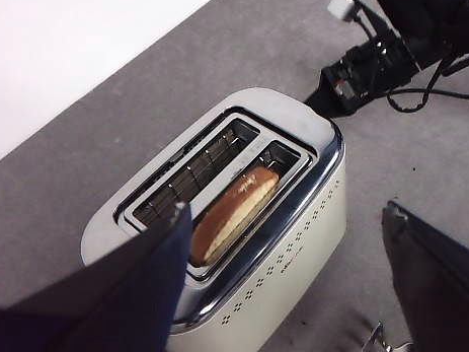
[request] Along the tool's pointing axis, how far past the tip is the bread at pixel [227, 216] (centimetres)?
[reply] 22.9cm
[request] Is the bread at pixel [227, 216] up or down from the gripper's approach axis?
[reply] down
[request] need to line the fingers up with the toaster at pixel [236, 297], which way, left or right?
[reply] left
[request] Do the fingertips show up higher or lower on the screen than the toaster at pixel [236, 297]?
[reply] higher
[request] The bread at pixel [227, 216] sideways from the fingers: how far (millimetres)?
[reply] left 52mm
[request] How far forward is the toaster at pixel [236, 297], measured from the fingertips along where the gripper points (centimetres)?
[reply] 18.7cm
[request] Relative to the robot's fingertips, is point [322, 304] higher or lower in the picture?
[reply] lower
